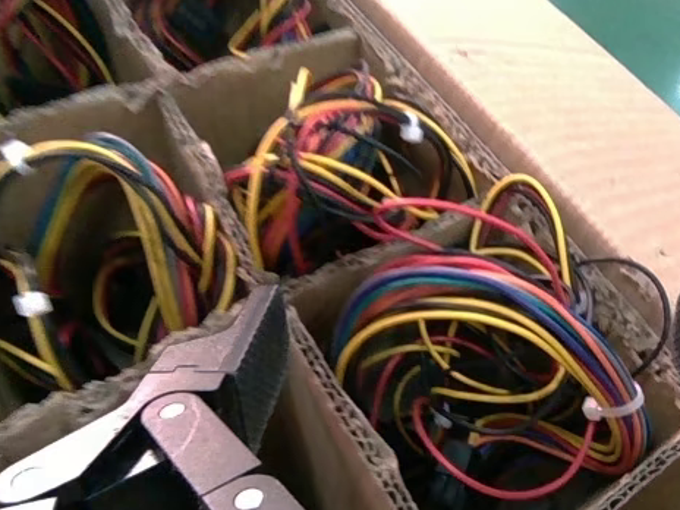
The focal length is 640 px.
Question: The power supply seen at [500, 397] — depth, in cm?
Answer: 17.0

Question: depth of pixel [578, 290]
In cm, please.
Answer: 17.5

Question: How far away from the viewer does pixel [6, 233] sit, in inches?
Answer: 8.2

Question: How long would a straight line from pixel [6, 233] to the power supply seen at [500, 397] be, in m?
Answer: 0.154

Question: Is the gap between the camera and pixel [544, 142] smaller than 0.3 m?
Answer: Yes.

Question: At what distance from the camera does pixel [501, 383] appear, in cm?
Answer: 18.0

